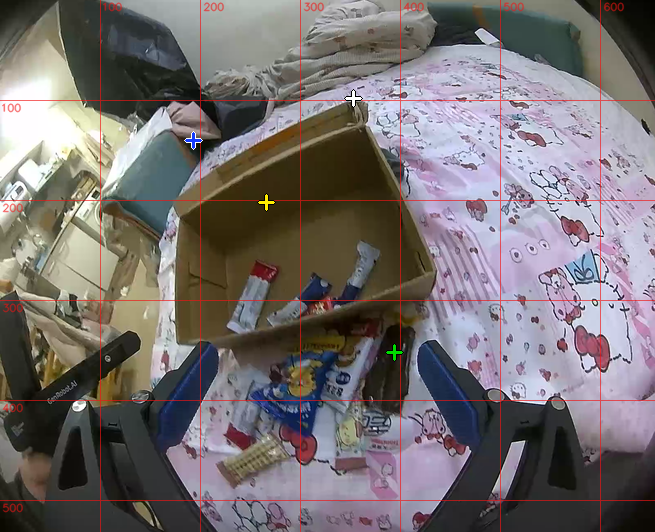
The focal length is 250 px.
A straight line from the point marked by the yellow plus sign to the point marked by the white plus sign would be 51 cm long.
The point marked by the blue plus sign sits 87 cm from the camera.
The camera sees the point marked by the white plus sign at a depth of 61 cm.
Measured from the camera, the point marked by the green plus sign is 23 cm away.
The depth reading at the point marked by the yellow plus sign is 33 cm.
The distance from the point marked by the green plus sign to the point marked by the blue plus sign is 109 cm.
